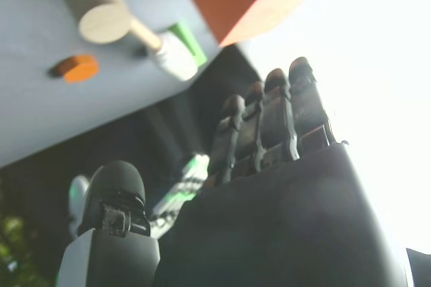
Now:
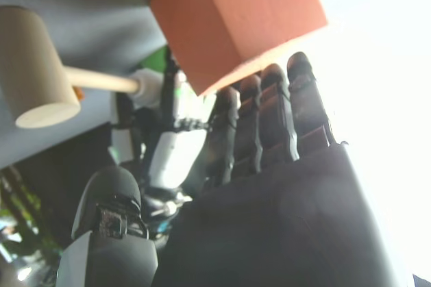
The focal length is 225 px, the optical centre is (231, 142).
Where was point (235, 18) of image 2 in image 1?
out of view
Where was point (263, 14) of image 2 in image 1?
out of view
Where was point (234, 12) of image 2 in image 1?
out of view
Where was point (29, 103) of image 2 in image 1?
[98, 0]
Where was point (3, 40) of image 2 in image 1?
out of view
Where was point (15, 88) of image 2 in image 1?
out of view
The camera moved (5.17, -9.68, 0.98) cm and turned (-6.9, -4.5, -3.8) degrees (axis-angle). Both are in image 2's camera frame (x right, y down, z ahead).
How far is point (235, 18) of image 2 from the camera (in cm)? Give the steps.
Same point in image 1: out of view, so can't triangulate
Depth by eye ~ 15.8 cm
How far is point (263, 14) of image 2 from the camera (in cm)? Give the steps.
Same point in image 1: out of view, so can't triangulate
Depth by eye ~ 16.7 cm
